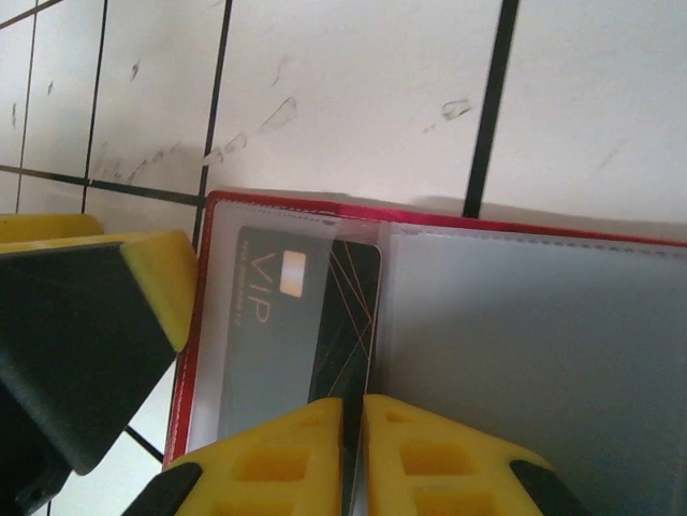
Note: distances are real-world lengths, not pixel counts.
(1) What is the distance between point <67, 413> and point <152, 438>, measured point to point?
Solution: 7.8 cm
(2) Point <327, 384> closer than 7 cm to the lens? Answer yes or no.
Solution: no
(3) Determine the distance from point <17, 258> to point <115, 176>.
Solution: 11.7 cm
